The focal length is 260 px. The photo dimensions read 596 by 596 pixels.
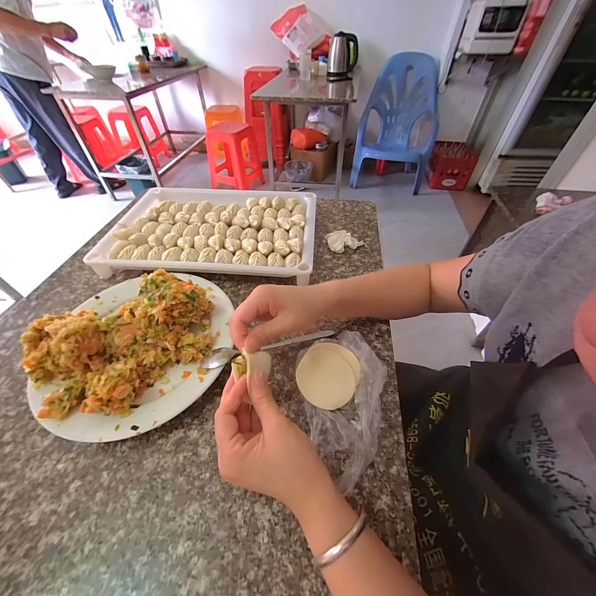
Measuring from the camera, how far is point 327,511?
7.63 inches

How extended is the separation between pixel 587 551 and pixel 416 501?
0.571 feet

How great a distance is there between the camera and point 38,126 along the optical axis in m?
1.823

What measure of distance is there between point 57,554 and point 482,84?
3.047 m

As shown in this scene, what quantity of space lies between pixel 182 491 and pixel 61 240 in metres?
2.760

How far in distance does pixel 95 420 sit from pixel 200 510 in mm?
150

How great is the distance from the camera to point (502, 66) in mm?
1817

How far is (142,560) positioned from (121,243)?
0.437m

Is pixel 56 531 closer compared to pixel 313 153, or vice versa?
pixel 56 531

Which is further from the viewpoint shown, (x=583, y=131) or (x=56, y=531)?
(x=583, y=131)

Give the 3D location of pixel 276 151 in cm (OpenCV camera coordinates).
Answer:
(-19.4, -130.4, 231.7)

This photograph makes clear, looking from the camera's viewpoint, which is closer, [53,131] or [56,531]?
[56,531]

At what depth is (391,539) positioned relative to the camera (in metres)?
0.241

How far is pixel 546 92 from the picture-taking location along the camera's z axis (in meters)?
1.732

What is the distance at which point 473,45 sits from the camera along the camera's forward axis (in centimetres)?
166.6

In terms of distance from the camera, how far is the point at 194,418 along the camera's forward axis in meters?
0.309

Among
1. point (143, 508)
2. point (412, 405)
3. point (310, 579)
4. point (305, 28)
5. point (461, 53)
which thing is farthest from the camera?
point (305, 28)

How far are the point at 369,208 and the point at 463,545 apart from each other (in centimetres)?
60.2

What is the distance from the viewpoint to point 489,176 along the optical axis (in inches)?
82.26

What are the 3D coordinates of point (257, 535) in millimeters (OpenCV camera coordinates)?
(-38, 220, 242)

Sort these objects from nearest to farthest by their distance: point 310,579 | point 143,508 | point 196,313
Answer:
point 310,579 < point 143,508 < point 196,313

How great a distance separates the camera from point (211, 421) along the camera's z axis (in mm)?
307

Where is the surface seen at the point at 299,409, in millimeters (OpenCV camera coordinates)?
(2, 136, 317)
